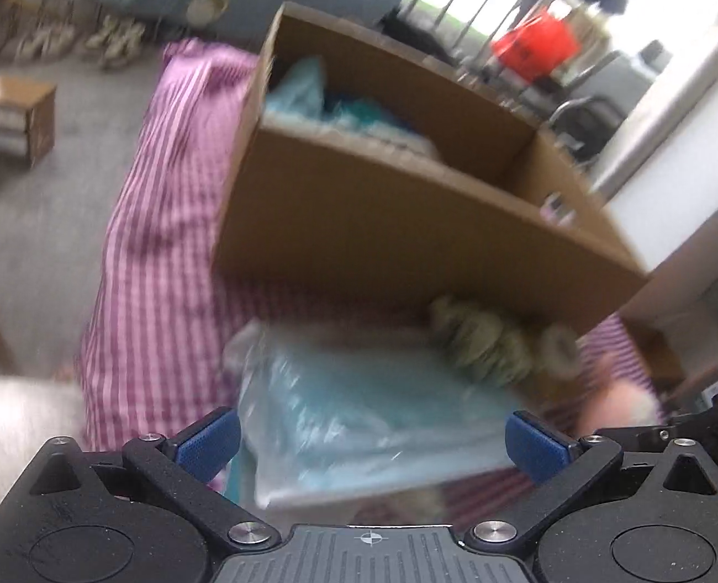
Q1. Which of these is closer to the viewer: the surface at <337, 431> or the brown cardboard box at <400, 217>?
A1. the surface at <337, 431>

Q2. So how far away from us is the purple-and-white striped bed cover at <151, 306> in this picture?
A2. ~20.5 cm

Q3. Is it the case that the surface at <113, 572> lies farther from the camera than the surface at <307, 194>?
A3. no

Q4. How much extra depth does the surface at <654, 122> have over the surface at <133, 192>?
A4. ~62.1 cm

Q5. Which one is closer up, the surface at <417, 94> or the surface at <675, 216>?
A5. the surface at <417, 94>

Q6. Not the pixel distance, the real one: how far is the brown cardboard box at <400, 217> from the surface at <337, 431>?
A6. ~11.5 cm

